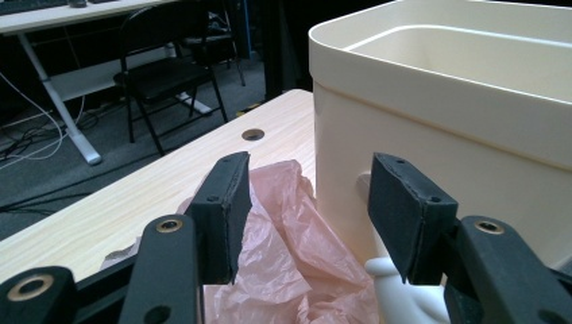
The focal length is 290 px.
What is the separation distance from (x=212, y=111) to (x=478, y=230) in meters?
2.064

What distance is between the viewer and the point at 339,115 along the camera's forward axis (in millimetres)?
166

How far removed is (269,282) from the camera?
18.0cm

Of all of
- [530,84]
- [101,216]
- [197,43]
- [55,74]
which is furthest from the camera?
[197,43]

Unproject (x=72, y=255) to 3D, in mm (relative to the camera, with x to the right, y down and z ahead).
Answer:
(-301, 132, 408)

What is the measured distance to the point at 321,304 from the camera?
0.618 feet

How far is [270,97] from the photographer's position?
190.4 cm

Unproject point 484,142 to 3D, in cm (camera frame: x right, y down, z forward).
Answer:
(8.0, -0.8, 11.6)

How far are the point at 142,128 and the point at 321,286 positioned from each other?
1987 mm

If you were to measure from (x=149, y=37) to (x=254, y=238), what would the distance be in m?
1.332

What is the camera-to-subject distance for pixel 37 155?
1.721 meters

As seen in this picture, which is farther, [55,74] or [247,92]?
[247,92]

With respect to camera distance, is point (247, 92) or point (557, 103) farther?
point (247, 92)

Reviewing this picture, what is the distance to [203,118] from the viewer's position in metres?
1.970

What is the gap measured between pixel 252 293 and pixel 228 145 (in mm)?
469

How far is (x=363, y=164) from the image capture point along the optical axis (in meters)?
0.172

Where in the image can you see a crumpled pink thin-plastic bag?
(283,250)

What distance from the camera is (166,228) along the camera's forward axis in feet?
0.236
